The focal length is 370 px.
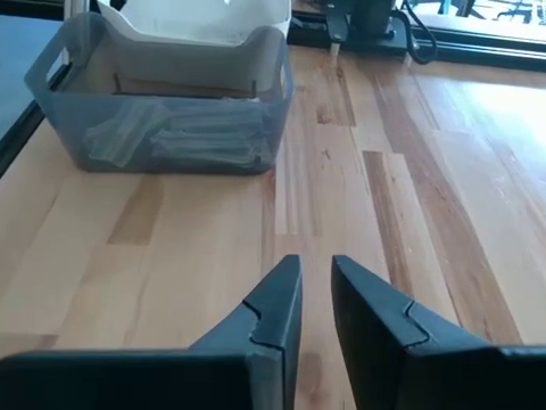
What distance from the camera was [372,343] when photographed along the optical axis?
7.1cm

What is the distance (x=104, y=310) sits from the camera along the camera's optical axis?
0.24 m

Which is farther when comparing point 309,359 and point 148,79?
point 148,79

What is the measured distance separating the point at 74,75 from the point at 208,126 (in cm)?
17.3

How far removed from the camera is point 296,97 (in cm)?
42.7

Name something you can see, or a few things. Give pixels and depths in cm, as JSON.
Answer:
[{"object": "bins", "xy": [171, 103], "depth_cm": 27.7}]

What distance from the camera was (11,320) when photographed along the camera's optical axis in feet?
0.76

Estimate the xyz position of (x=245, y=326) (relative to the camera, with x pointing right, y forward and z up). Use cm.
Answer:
(-0.5, 6.5, -2.1)

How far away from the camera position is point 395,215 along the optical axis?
0.32 m

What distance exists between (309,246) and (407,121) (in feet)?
0.72

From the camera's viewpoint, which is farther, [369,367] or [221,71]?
[221,71]

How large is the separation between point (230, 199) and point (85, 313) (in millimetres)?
135

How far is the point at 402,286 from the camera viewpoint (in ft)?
0.89

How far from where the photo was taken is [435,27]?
55.1cm

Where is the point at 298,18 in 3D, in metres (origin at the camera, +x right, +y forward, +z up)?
(0.037, 0.526, 0.266)

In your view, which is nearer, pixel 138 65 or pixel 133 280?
pixel 133 280

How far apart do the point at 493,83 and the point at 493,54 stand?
60mm

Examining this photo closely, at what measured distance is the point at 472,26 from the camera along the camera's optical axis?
57.5cm
